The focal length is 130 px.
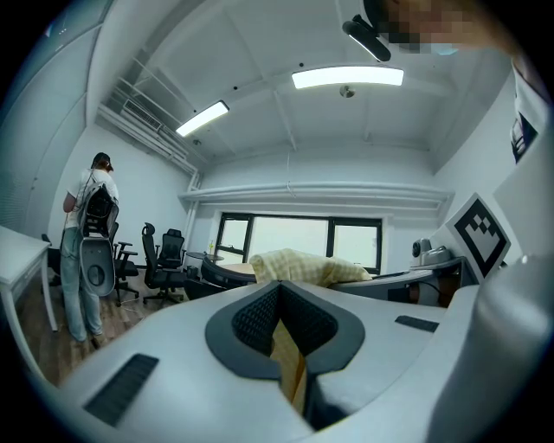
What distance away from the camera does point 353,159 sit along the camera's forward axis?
86.50 inches

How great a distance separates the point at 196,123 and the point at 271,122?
1.42 m

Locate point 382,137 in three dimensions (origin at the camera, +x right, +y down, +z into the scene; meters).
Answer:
(2.161, -1.700, 2.010)

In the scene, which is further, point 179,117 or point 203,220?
point 203,220

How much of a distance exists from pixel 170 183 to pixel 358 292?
415.0cm

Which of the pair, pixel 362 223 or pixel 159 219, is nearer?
pixel 362 223

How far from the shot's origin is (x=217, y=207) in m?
3.23

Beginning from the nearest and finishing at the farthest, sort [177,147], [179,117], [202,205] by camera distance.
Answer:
[179,117], [177,147], [202,205]

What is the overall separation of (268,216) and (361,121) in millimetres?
2749

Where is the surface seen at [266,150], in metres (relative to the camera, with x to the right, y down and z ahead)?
(-0.276, -1.634, 2.919)

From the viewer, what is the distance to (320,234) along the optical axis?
249.9 centimetres

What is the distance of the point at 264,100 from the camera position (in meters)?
1.83

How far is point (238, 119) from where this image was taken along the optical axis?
2.27m

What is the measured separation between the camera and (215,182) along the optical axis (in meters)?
3.33

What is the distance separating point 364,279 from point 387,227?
7.986 feet

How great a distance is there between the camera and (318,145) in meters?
2.52

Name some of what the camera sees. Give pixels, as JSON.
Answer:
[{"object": "clothing", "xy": [298, 266]}]

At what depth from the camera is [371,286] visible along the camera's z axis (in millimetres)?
104
